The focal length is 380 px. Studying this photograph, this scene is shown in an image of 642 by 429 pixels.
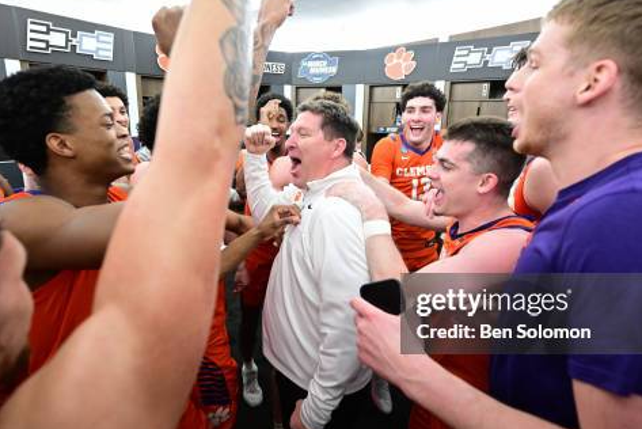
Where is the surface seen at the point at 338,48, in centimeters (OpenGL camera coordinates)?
(43, 401, -925)

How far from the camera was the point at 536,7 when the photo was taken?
6.50 meters

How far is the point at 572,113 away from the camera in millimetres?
853

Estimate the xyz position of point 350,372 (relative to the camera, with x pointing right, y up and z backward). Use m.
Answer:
(0.11, -0.59, -1.40)

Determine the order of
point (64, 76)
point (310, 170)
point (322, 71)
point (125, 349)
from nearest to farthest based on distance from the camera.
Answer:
point (125, 349) → point (64, 76) → point (310, 170) → point (322, 71)

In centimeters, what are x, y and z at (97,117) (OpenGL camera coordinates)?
(-77, 33, -133)

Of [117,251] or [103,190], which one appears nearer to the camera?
[117,251]

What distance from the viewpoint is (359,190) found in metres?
1.63

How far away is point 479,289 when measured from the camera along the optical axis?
43.7 inches

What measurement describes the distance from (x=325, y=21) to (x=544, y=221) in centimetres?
867

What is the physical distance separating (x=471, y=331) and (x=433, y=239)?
6.80 ft

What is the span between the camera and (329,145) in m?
1.96

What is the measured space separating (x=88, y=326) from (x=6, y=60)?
689 cm

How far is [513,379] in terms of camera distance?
868 millimetres

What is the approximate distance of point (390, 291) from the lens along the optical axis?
103 centimetres

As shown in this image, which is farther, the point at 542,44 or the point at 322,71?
the point at 322,71

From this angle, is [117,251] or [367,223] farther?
[367,223]

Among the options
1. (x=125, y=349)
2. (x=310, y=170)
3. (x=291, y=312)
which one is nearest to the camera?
(x=125, y=349)

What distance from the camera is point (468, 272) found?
3.73 feet

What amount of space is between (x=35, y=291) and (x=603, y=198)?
56.1 inches

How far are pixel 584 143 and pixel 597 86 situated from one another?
0.12 m

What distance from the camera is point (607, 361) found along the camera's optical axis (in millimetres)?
602

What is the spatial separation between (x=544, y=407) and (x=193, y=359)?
737 mm
